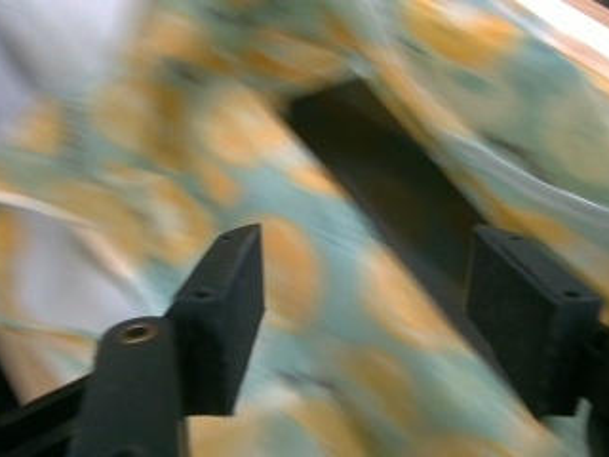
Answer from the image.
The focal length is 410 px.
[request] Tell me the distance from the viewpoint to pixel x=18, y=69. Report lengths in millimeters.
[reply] 283 mm
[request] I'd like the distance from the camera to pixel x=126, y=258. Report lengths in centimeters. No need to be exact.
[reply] 21 cm
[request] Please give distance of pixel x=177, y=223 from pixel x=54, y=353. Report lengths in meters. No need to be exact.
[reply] 0.08 m
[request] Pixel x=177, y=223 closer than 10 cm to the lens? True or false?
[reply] false
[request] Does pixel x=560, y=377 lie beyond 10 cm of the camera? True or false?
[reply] false
